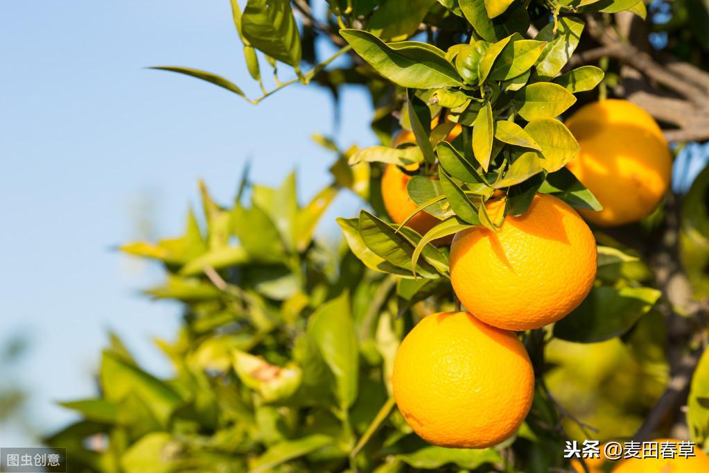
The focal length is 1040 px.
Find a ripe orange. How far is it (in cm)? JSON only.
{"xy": [525, 265], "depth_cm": 53.8}
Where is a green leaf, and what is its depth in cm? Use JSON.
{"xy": [405, 60], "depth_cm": 55.1}
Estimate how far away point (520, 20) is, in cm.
56.3
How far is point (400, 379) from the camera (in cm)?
58.7
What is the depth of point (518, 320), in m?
0.547
